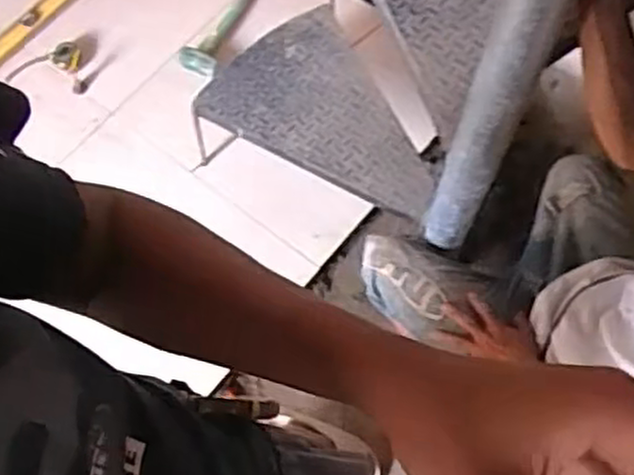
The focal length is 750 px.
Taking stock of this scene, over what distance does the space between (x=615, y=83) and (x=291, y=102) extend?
26.24 inches

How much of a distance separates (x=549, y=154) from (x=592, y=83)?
2.421 feet

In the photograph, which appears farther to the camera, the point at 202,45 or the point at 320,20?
the point at 202,45

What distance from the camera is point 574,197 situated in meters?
1.387

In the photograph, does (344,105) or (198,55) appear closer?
(344,105)

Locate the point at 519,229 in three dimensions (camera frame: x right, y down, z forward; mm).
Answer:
(402, -15, 1545)

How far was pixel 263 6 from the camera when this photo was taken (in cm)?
181.3

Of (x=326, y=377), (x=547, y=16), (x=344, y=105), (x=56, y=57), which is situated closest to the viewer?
(x=326, y=377)

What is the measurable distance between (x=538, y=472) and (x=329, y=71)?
51.76 inches

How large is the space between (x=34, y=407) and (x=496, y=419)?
0.566 ft

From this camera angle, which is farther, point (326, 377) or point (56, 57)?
point (56, 57)

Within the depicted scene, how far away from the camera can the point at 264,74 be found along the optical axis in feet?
4.891

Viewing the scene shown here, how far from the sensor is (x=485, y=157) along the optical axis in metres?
1.069

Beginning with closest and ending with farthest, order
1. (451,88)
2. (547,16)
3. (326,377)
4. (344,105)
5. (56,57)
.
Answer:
(326,377), (547,16), (451,88), (344,105), (56,57)

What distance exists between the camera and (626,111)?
37.26 inches

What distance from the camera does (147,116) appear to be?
1758 mm

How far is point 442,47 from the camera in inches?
48.43

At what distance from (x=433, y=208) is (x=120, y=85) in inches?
35.59

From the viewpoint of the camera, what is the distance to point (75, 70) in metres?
1.734

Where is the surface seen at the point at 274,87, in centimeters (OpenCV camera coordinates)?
(-8.4, -29.1, 147.3)

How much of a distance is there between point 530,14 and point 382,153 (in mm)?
590

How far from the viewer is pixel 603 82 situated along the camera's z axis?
92.1cm

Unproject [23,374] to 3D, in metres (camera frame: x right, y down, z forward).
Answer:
(-0.111, 0.052, 0.273)
